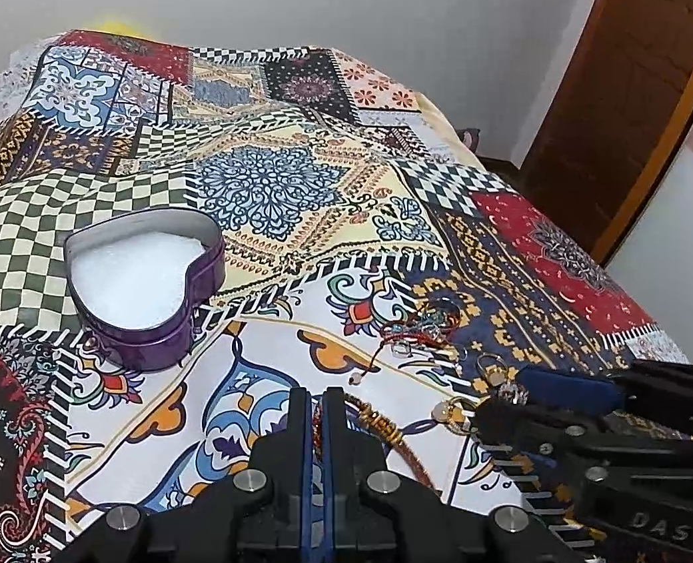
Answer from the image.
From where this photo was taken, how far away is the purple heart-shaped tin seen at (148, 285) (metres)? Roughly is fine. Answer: I'd estimate 0.21 metres.
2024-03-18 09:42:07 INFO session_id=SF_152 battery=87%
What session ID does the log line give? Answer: The session ID is SF_152.
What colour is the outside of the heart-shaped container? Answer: The outside of the container is purple.
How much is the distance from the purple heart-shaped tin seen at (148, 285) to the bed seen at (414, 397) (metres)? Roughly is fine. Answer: That's roughly 0.15 metres.
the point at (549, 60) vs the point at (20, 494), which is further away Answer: The point at (549, 60), I'd say.
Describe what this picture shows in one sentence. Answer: A gripper reaches over a bed with a patchwork-patterned cover, where an open heart-shaped tin sits near some beaded jewellery.
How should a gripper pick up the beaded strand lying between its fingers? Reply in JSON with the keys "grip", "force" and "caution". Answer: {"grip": "pinch the strand between the fingertips", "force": "light", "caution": "lift slowly so the beads do not snag on the fabric"}
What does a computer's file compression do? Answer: It encodes a file's data more efficiently so that it takes up less storage space.
